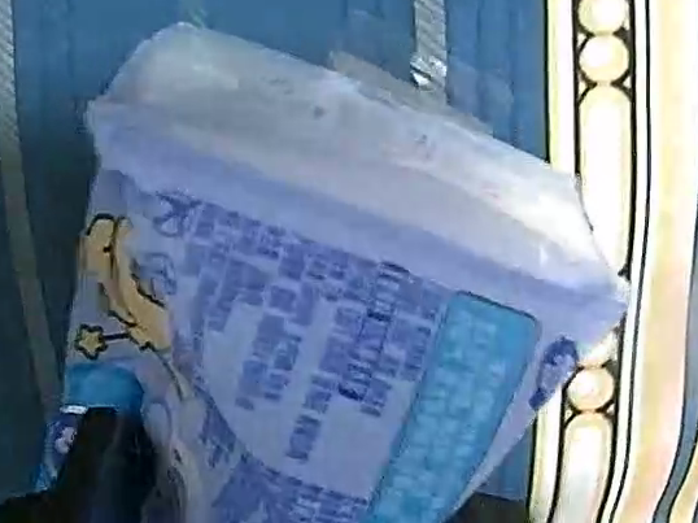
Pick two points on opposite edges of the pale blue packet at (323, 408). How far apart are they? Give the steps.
Real span ~ 5.2 cm
Edges: (80, 255), (463, 497)
Span in pixels = sqrt((463 - 80)**2 + (497 - 255)**2) = 453 px
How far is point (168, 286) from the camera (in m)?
0.08
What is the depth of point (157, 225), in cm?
8.0
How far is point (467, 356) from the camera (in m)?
0.08
